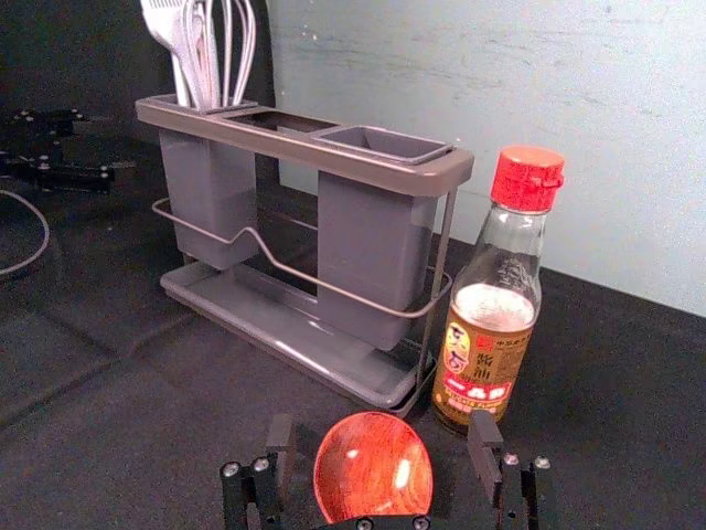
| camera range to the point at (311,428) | 268 millimeters |
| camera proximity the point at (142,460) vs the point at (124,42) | the point at (142,460) |
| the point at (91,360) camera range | 307 millimeters |
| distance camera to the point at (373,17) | 756 millimeters |
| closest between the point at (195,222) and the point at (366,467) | the point at (366,467) |
